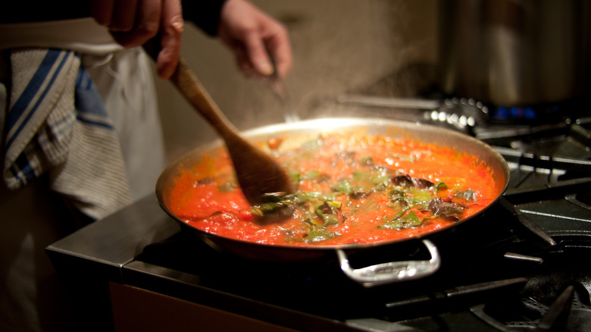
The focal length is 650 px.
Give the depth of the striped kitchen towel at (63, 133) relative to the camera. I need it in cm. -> 72.6 cm
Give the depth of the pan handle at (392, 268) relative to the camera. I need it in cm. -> 48.7 cm
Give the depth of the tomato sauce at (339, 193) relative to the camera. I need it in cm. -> 69.0 cm
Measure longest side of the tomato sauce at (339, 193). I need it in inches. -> 13.5 in
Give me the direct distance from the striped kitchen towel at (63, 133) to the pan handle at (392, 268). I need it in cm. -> 42.4 cm
